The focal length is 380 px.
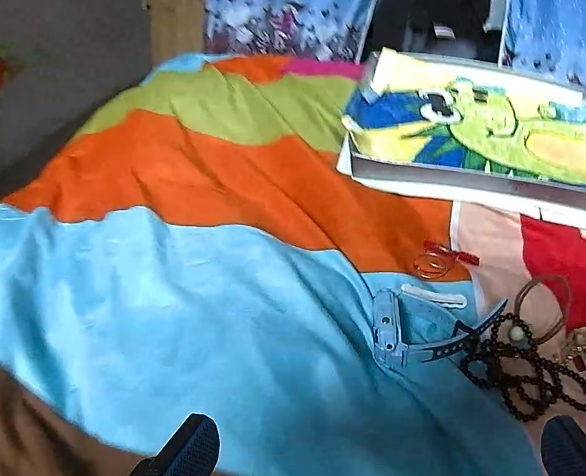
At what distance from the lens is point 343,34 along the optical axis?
1110mm

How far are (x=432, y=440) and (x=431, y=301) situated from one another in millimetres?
111

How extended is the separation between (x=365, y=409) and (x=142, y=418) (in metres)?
0.134

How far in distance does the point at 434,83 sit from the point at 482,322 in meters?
0.394

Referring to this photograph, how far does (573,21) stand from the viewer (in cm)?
82.3

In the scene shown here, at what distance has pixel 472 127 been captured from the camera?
0.441 meters

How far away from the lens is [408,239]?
12.84 inches

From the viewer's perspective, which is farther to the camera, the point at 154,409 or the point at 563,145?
the point at 563,145

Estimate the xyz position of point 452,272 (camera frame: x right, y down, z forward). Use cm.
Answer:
(13.1, 2.6, 29.6)

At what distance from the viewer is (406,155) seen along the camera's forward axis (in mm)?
424

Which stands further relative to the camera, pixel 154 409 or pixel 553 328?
pixel 553 328

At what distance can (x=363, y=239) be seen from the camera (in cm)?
32.5

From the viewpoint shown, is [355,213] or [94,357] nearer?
[94,357]

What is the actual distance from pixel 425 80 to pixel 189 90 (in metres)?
0.344

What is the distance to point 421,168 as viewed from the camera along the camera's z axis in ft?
1.227

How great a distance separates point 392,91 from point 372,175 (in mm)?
180

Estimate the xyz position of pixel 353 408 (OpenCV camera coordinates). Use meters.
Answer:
(0.033, 0.100, 0.206)

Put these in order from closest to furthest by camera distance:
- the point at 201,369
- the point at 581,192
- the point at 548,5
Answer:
the point at 201,369 → the point at 581,192 → the point at 548,5

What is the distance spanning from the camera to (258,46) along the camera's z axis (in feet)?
4.051

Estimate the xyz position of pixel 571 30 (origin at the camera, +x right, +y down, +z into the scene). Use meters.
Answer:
(0.801, -0.720, 0.844)

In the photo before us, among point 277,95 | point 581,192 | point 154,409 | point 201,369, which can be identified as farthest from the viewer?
point 277,95

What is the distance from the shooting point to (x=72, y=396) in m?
0.217

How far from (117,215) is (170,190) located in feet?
0.191
